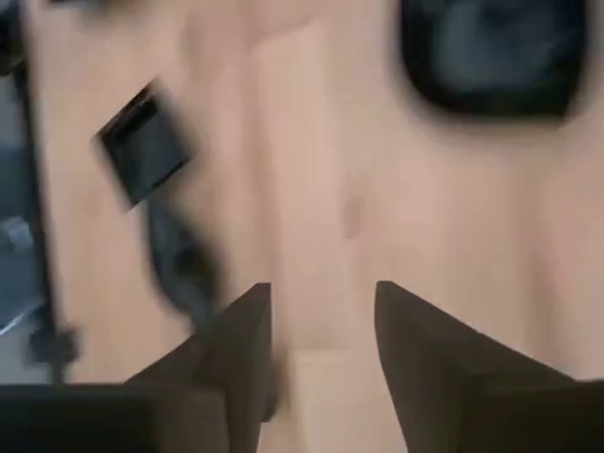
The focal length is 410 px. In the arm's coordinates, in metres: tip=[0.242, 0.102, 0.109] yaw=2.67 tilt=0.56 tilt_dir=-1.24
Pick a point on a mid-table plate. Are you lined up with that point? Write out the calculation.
Mid-table plate: at (492, 52)
Spot straight below the gripper: (401, 268)
Gap right in the picture ≈ 0.045 m
Gap up in the picture ≈ 0.099 m
Picture right, in the arm's axes = (cos(yaw), sin(yaw)) = (cos(2.67), sin(2.67)) = (-0.891, 0.454)
Picture up, in the arm's axes = (-sin(yaw), cos(yaw)) = (-0.454, -0.891)
Move = gap right × picture right + gap up × picture up = 0.045 × (-0.891, 0.454) + 0.099 × (-0.454, -0.891) = (-0.085, -0.068) m
Goal = tip + move = (0.242, 0.102) + (-0.085, -0.068) = (0.157, 0.034) m
Distance to move = √((-0.085)² + (-0.068)²) = 0.109 m
Lined up (within 0.02 m)? 0.109 ≥ 0.02, so no
